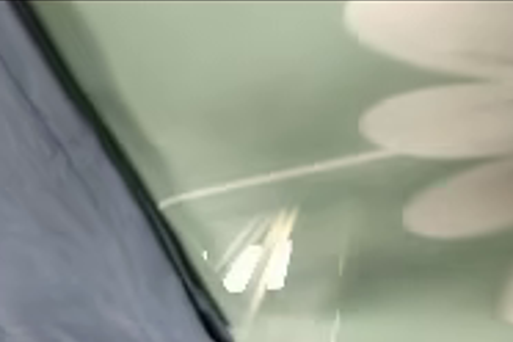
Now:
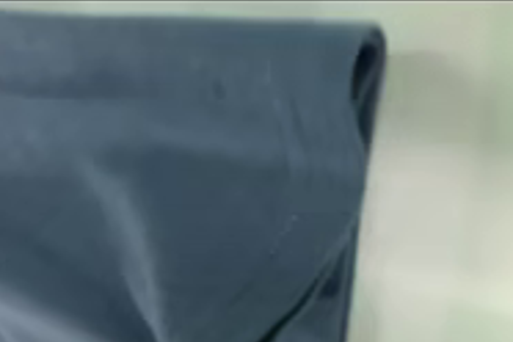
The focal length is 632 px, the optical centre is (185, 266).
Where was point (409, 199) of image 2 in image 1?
out of view
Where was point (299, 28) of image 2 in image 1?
out of view
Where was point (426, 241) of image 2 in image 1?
out of view
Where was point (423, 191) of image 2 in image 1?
out of view
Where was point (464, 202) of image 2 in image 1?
out of view
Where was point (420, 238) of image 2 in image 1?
out of view
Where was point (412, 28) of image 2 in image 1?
out of view
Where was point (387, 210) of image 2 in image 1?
out of view
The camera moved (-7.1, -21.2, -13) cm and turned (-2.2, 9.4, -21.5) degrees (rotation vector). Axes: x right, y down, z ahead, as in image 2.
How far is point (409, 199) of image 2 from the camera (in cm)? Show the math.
Same point in image 1: out of view, so can't triangulate
Depth ≈ 16.6 cm
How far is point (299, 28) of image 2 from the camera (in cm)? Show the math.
Same point in image 1: out of view, so can't triangulate
Depth ≈ 16.5 cm
